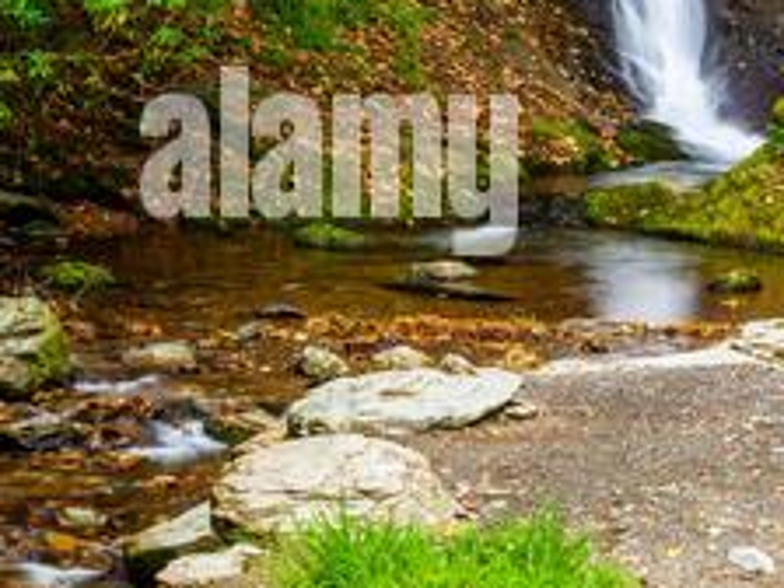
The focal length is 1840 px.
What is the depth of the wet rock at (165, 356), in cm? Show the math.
Edges: (123, 356), (196, 356)
Real size: about 36.7 cm
Size in pixels = 196 - 123 = 73 px
Distance = focal length * real size / size in pixels = 1840 * 36.7 / 73 = 925.0 cm
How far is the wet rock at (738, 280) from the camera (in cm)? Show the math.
Edges: (706, 283), (763, 283)
Real size: about 37.5 cm
Size in pixels = 763 - 706 = 57 px
Distance = focal length * real size / size in pixels = 1840 * 37.5 / 57 = 1210.5 cm
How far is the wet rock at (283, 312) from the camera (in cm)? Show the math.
Edges: (254, 314), (306, 315)
Real size: about 30.2 cm
Size in pixels = sqrt((306 - 254)^2 + (315 - 314)^2) = 52 px
Distance = focal length * real size / size in pixels = 1840 * 30.2 / 52 = 1068.6 cm
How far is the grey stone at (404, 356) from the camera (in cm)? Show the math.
Edges: (372, 360), (430, 360)
Real size: about 29.0 cm
Size in pixels = 430 - 372 = 58 px
Distance = focal length * real size / size in pixels = 1840 * 29.0 / 58 = 920.0 cm
